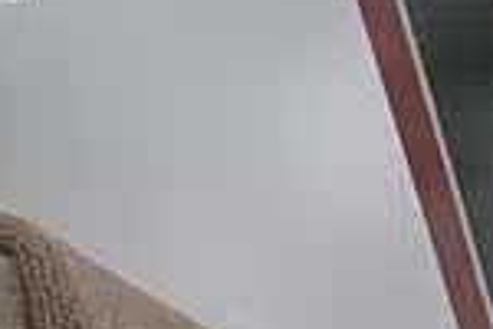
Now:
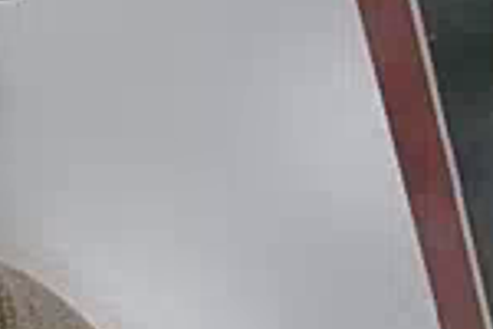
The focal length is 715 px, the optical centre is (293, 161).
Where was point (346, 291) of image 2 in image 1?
[357, 250]
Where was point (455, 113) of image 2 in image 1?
[448, 112]
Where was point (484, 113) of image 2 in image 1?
[477, 112]
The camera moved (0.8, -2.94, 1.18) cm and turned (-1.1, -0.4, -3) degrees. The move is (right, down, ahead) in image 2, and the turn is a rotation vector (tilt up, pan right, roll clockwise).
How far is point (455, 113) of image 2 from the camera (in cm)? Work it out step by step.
Same point in image 1: (448, 112)
Lens distortion: small
With the camera's turn undone = (448, 112) rotated by (1.1, 0.4, 3) degrees = (456, 106)
Disparity in y = 106 - 113 = -7 px, too small to triangulate
Depth ≈ 345.3 cm
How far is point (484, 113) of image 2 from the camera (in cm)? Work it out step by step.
Same point in image 1: (477, 112)
Lens distortion: small
With the camera's turn undone = (477, 112) rotated by (1.1, 0.4, 3) degrees = (485, 108)
Disparity in y = 108 - 113 = -5 px, too small to triangulate
Depth ≈ 391.7 cm
